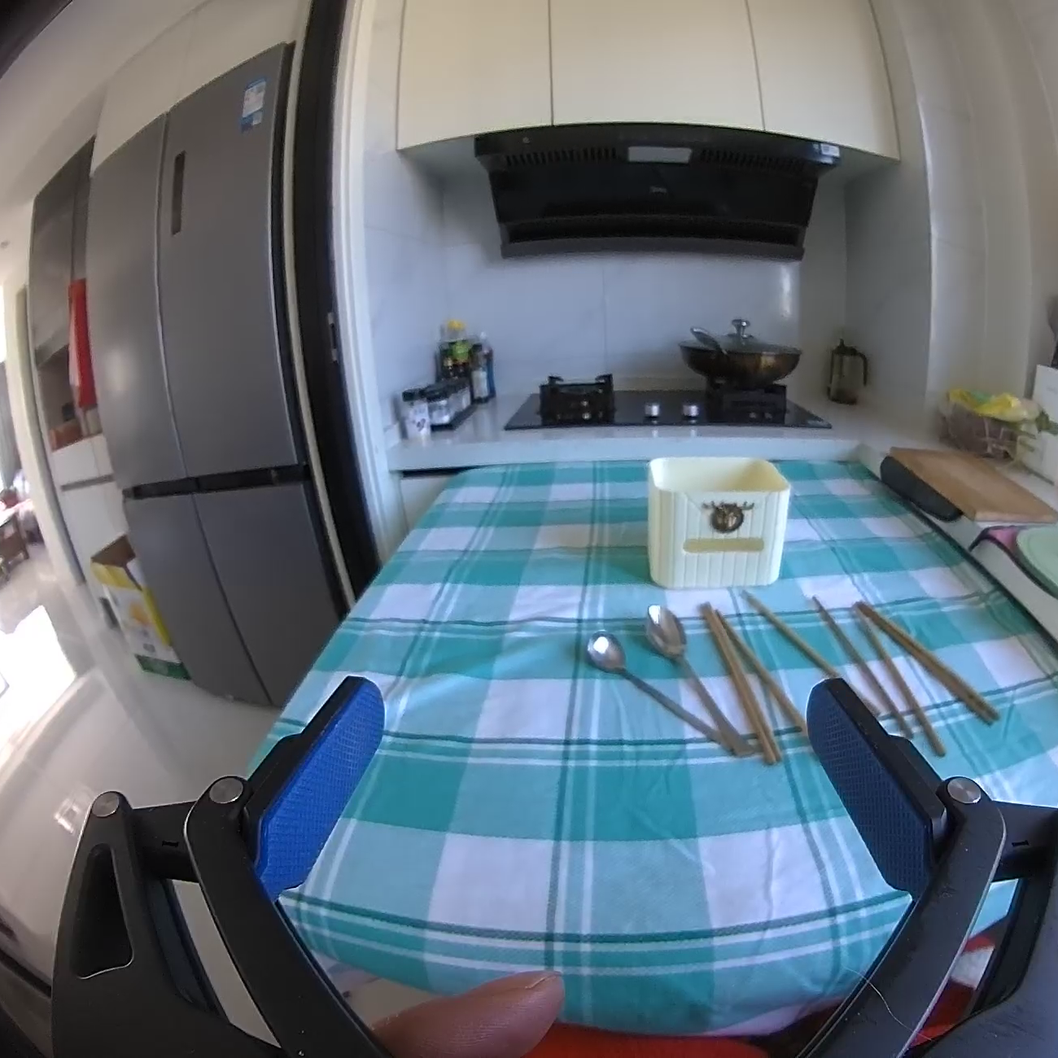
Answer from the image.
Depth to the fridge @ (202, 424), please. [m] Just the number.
0.923
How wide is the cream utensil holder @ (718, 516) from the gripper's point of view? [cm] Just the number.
16.0
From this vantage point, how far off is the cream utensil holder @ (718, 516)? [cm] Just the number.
55.0
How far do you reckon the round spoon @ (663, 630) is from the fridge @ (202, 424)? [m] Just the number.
1.164
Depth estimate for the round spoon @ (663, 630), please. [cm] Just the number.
49.6
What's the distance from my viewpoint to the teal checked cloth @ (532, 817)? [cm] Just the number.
32.2
